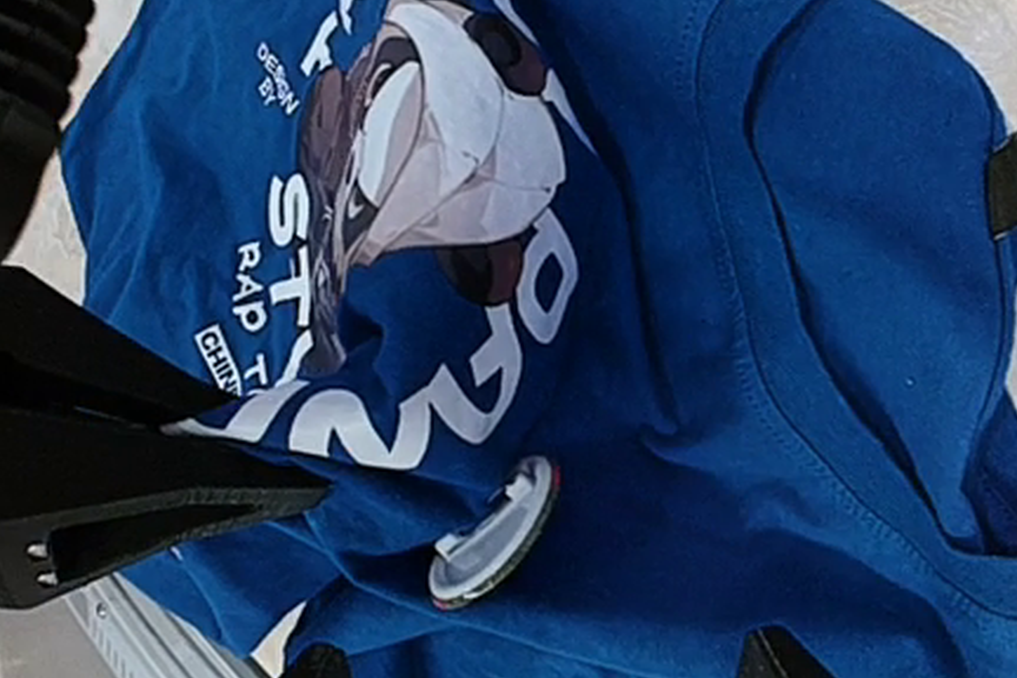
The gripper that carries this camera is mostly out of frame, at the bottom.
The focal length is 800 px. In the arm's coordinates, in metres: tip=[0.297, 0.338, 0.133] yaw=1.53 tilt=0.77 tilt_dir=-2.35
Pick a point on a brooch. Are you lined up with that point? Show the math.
Brooch: pixel (495, 530)
Where the gripper would land if lowered vertically: (792, 496)
Offset right in the image: about -0.049 m
Offset up in the image: about -0.001 m
Image right, in the arm's axes = (cos(yaw), sin(yaw)) = (cos(1.53), sin(1.53)) = (0.041, 0.999)
Image up, in the arm's axes = (-sin(yaw), cos(yaw)) = (-0.999, 0.041)
Move = offset right * image right + offset up * image up = -0.049 * (0.041, 0.999) + (-0.001) * (-0.999, 0.041) = (-0.001, -0.049) m
New position = tip + move = (0.297, 0.338) + (-0.001, -0.049) = (0.296, 0.289) m
Length of the move = sqrt((-0.001)^2 + (-0.049)^2) = 0.049 m
Lined up (within 0.02 m)? 0.049 >= 0.02, so no
